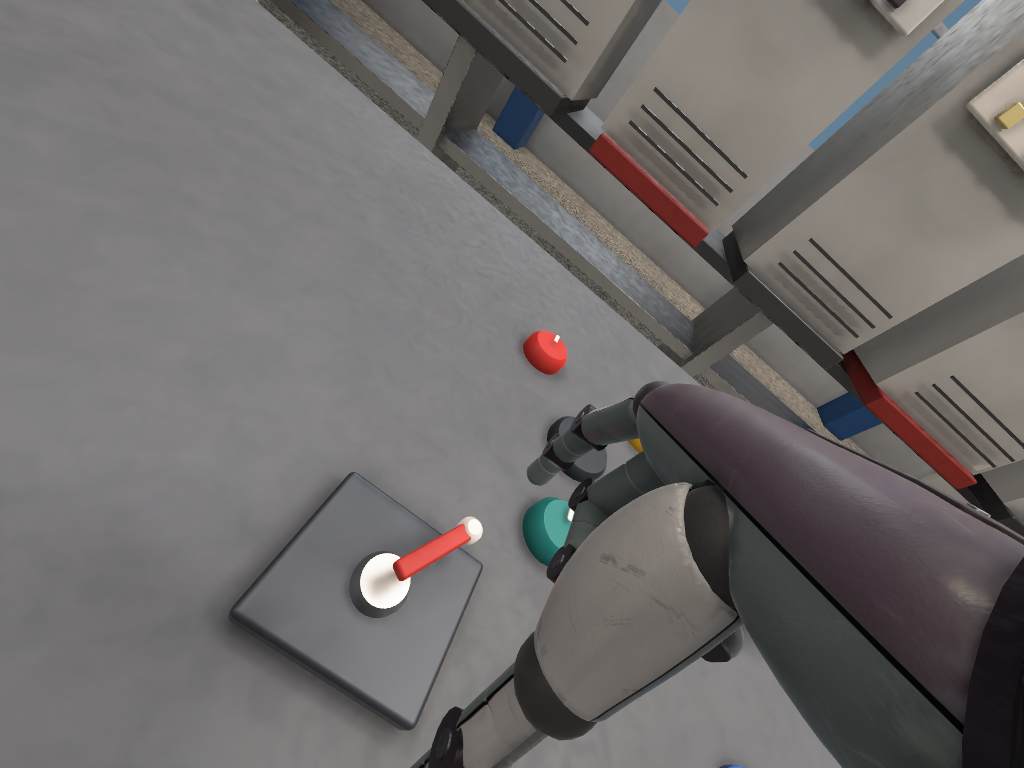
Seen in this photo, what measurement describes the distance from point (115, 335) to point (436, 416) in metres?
0.266

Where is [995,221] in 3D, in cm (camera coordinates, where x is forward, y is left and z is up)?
(135.4, -163.7, 55.0)

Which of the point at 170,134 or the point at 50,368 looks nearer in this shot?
the point at 50,368

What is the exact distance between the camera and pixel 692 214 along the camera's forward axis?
5.317 ft

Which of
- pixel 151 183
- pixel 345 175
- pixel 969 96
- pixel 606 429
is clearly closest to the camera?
pixel 606 429

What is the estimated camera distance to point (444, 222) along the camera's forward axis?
0.669 meters

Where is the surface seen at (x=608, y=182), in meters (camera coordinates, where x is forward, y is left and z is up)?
(3.725, -0.899, 1.878)

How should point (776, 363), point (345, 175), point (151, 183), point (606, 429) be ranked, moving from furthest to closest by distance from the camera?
point (776, 363)
point (345, 175)
point (151, 183)
point (606, 429)

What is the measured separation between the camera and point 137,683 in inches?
8.61

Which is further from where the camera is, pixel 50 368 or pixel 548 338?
pixel 548 338

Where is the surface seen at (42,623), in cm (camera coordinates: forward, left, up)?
(21.2, 25.0, -12.7)

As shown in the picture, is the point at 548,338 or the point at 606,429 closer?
the point at 606,429

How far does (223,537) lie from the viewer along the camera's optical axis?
27.5cm

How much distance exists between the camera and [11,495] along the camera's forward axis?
232 mm

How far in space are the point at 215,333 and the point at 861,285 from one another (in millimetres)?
2083

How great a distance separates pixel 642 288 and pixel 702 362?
1.851ft

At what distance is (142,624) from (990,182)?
222.5 cm

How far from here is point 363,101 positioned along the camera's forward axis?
2.471 feet

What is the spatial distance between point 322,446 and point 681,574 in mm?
338

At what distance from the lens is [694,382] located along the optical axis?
86.9 centimetres

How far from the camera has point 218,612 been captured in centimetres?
25.2

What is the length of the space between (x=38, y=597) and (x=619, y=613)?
319mm

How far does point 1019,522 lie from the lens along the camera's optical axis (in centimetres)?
183.7
